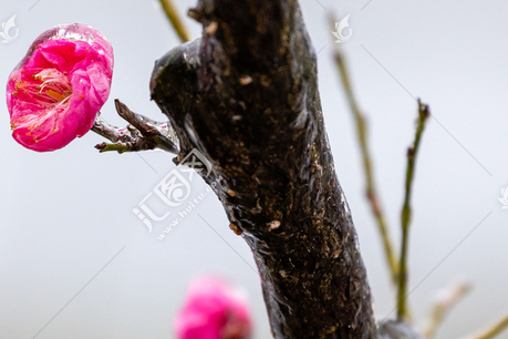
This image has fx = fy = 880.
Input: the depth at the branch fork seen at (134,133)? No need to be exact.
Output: Approximately 0.16 meters
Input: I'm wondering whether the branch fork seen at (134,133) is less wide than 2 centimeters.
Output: Yes
